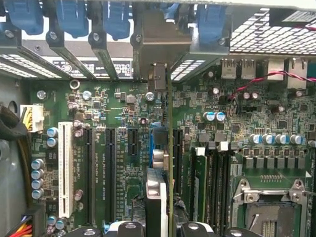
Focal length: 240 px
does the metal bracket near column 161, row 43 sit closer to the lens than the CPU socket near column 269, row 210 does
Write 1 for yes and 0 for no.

1

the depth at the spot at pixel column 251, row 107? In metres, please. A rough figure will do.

approx. 0.23m

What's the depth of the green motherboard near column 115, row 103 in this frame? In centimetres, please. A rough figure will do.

approx. 23cm

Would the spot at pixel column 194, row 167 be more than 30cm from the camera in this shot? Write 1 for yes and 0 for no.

0

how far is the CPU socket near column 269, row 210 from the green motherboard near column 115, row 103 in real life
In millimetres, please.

approx. 183mm

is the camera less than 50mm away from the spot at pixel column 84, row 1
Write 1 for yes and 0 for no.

0

